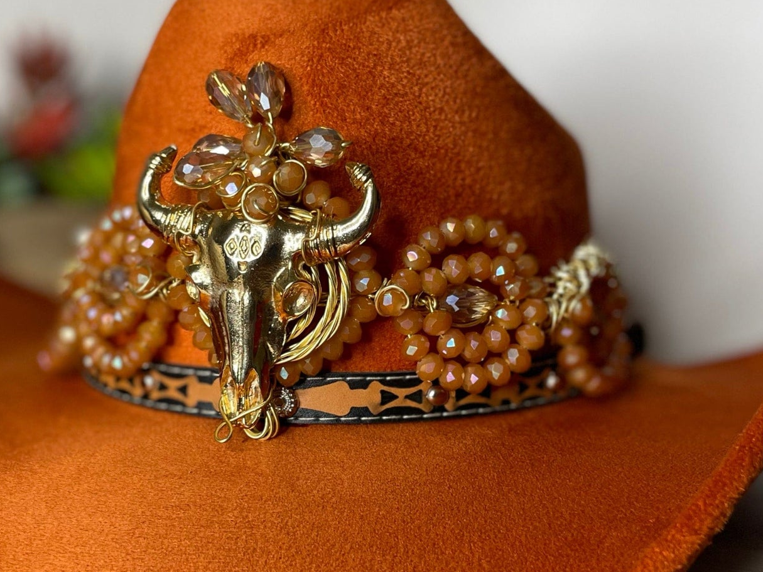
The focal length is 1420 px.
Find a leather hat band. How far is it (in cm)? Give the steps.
Pixel: (338, 395)
Edges: (87, 380), (573, 395)
Size in pixels = sqrt((573 - 87)**2 + (395 - 380)**2) = 486 px
Real size ~ 14.9 cm
Depth = focal length * real size / size in pixels = 1420 * 14.9 / 486 = 43.5 cm
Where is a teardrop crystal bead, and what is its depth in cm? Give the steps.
Pixel: (209, 162)
Edges: (175, 181), (240, 140)
Size in pixels = sqrt((240 - 175)**2 + (181 - 140)**2) = 77 px
Real size ~ 2.2 cm
Depth = focal length * real size / size in pixels = 1420 * 2.2 / 77 = 40.6 cm
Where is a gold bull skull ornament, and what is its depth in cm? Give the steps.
Pixel: (259, 245)
Edges: (251, 68), (270, 436)
Size in pixels = sqrt((270 - 251)**2 + (436 - 68)**2) = 368 px
Real size ~ 10.7 cm
Depth = focal length * real size / size in pixels = 1420 * 10.7 / 368 = 41.3 cm
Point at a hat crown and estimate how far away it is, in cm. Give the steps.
Pixel: (367, 97)
Edges: (161, 28), (581, 177)
Size in pixels = sqrt((581 - 161)**2 + (177 - 28)**2) = 446 px
Real size ~ 13.7 cm
Depth = focal length * real size / size in pixels = 1420 * 13.7 / 446 = 43.6 cm
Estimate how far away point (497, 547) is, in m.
0.37
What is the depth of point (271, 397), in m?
0.42
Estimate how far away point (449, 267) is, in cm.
42.4
